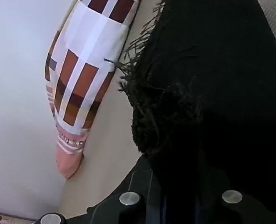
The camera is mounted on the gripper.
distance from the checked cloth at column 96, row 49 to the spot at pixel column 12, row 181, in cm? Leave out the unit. 95.5
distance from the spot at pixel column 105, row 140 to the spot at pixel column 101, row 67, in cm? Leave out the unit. 15.5
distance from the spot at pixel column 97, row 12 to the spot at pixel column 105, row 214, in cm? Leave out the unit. 50.4
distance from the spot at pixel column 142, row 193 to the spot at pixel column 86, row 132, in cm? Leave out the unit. 57.2
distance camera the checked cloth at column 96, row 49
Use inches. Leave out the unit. 20.8
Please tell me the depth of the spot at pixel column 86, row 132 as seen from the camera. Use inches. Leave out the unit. 25.3
